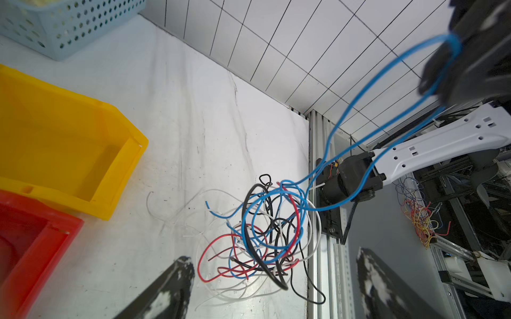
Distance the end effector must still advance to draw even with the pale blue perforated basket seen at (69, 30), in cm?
Approx. 27.3 centimeters.

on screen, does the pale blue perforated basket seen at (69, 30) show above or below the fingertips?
Above.

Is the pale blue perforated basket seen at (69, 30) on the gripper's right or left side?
Left.

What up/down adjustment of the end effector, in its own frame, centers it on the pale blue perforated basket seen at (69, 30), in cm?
13.1 centimeters up.

